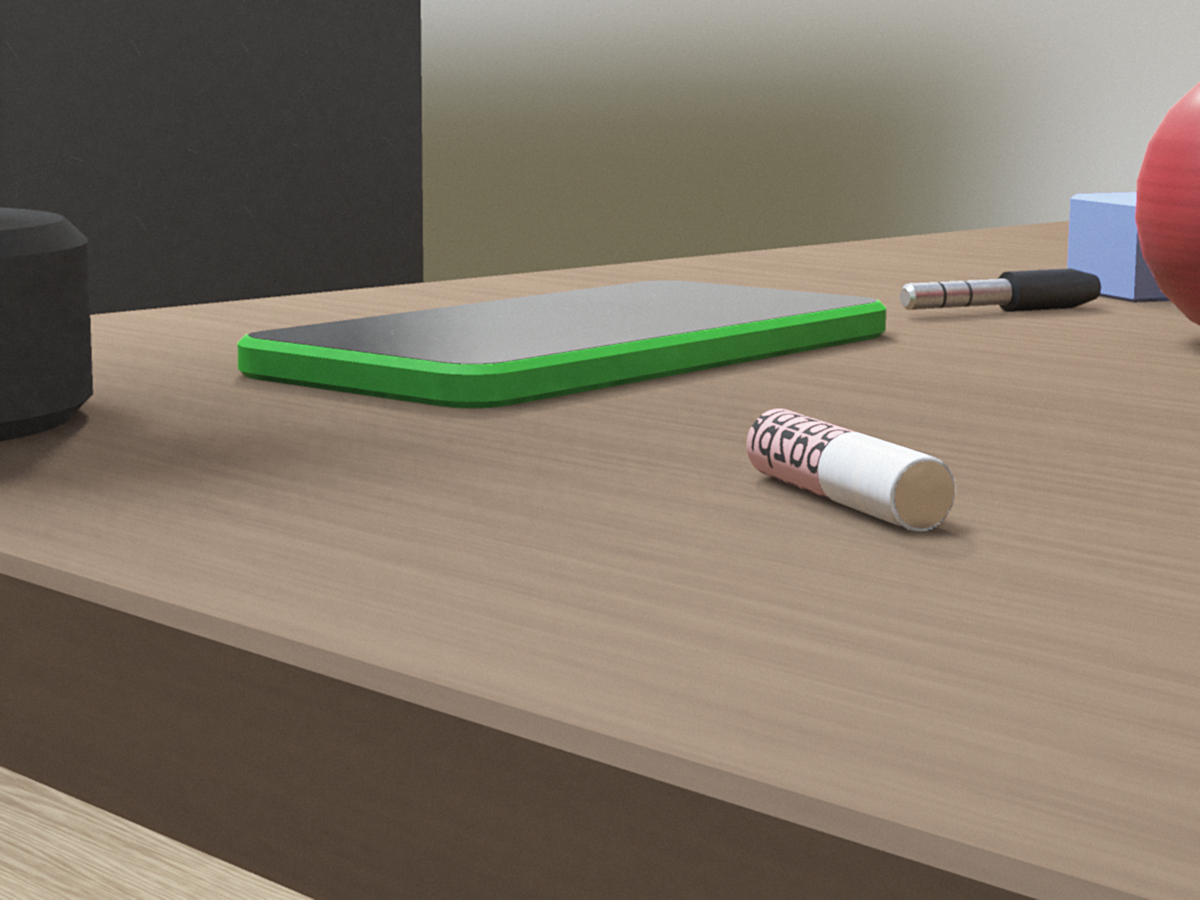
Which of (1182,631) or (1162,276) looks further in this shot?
(1162,276)

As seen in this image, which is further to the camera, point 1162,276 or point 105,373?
point 1162,276

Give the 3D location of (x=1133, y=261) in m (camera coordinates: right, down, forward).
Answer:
(0.136, -0.048, 0.583)

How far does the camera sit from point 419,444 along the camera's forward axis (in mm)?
380

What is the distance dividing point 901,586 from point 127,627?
95mm

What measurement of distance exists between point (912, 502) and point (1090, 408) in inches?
4.63

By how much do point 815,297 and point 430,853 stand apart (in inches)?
11.73

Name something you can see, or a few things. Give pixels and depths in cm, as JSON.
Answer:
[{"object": "phone", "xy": [556, 342], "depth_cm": 44.4}, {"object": "battery", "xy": [852, 469], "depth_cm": 32.2}]

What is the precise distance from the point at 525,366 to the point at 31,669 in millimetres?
146

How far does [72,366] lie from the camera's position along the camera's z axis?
1.281 feet

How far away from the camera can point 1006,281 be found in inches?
22.10

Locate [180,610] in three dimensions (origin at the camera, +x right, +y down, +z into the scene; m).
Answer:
(-0.050, 0.019, 0.272)

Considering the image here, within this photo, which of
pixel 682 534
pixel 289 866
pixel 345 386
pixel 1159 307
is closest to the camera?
pixel 289 866

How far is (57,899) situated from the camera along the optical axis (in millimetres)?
1815

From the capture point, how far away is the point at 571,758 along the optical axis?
8.84 inches

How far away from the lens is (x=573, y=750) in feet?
0.737

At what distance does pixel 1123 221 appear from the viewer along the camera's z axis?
1.921 feet

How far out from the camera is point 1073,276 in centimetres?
56.7
